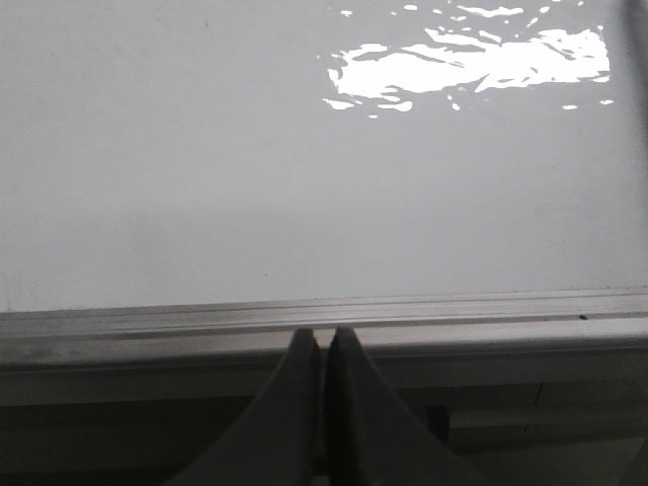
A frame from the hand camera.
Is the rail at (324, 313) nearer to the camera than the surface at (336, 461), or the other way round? the surface at (336, 461)
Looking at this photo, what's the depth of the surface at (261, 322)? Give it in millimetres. ~183 millimetres
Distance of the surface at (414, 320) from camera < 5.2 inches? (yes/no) no
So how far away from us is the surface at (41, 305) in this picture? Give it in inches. ~7 inches
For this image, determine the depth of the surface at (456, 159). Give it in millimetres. ~193 millimetres
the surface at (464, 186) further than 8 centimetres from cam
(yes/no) yes
